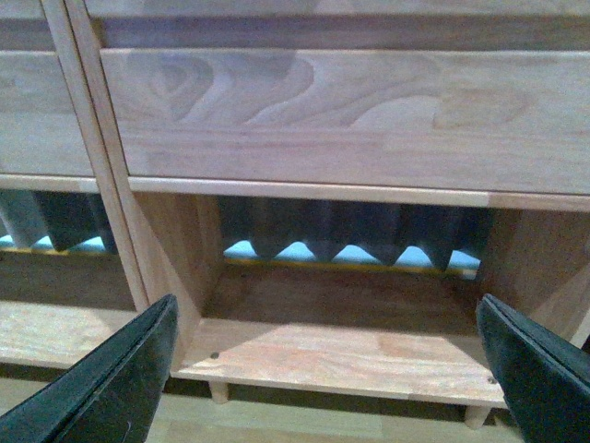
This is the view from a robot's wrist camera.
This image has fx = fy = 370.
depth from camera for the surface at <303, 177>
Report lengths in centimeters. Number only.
39.7
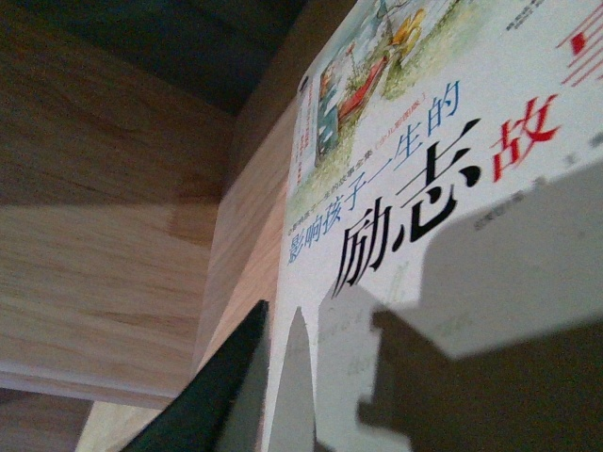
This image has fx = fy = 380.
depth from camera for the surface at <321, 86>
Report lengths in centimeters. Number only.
22.3
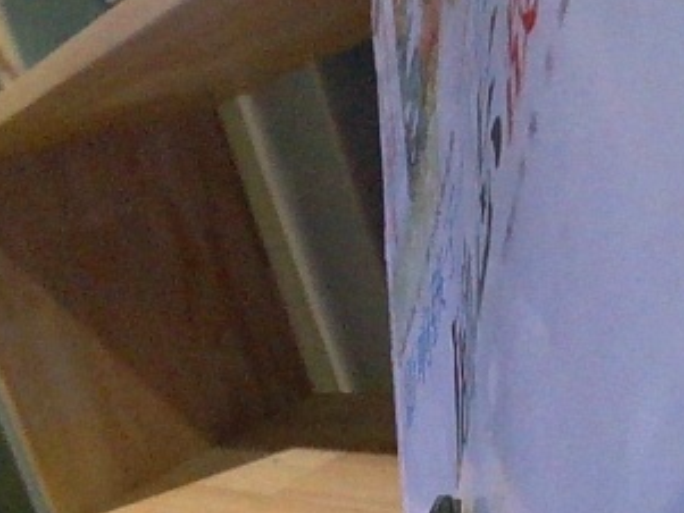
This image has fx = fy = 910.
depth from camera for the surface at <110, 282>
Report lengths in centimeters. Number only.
86.8
